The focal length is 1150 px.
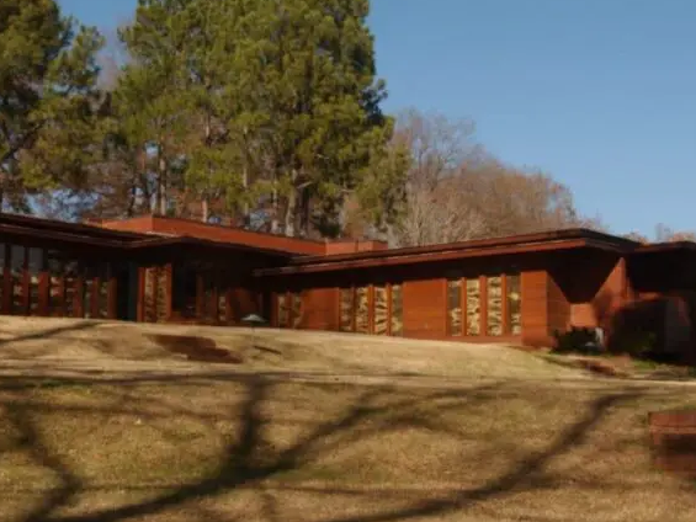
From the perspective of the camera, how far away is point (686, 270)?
1218 inches

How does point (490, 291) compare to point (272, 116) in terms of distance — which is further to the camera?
point (272, 116)

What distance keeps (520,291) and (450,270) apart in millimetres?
2360

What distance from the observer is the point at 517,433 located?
12.7 metres

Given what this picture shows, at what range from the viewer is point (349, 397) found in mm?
14103

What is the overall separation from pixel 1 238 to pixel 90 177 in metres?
15.8

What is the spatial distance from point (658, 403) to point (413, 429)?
3409mm

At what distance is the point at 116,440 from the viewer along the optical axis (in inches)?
450

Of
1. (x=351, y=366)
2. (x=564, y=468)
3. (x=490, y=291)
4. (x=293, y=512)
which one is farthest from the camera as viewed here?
(x=490, y=291)

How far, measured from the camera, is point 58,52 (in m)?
37.7

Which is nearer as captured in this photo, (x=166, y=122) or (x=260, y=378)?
(x=260, y=378)

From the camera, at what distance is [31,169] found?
3652 cm

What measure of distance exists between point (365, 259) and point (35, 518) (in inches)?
993

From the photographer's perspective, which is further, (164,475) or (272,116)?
(272,116)

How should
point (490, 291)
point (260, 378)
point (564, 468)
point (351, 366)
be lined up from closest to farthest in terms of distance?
point (564, 468) < point (260, 378) < point (351, 366) < point (490, 291)

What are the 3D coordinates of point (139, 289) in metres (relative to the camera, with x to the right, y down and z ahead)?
(-5.93, 0.83, 32.55)

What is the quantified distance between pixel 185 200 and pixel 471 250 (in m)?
19.4

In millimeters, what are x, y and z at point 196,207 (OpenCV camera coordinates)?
(-6348, -2247, 48025)

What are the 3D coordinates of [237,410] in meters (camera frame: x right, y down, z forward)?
(-1.25, 1.69, 12.94)

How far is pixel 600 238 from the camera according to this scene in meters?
28.9

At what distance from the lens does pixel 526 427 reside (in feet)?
42.4

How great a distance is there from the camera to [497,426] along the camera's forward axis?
42.5 ft

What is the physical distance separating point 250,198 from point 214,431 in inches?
1120
